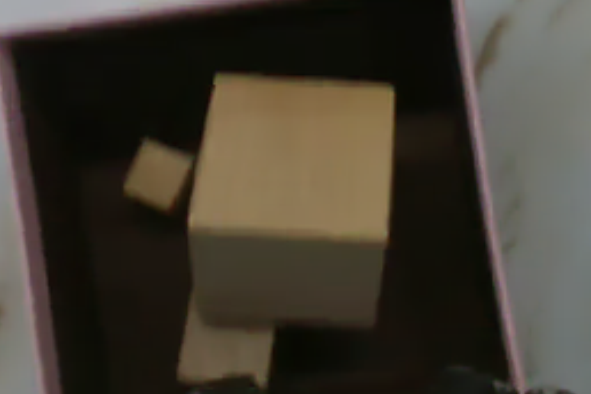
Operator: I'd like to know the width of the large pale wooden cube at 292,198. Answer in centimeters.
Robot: approx. 5.9 cm
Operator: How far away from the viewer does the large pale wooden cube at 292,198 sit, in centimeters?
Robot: approx. 31.0 cm
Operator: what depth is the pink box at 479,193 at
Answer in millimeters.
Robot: approx. 335 mm
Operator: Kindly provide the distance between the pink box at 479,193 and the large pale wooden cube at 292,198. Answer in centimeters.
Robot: approx. 6.4 cm
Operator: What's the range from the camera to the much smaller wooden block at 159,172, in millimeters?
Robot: approx. 363 mm
